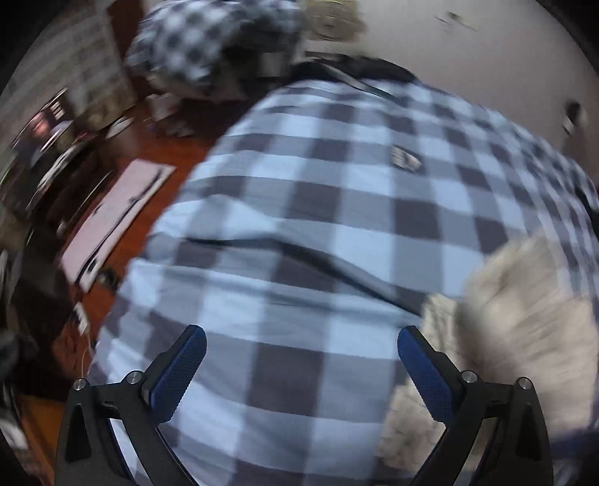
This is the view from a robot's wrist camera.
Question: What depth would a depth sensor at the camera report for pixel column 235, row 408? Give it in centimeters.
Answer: 21.3

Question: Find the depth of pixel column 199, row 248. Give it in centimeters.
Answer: 31.3

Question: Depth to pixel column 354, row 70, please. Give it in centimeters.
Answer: 56.1

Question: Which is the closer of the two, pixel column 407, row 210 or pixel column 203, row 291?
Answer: pixel column 203, row 291

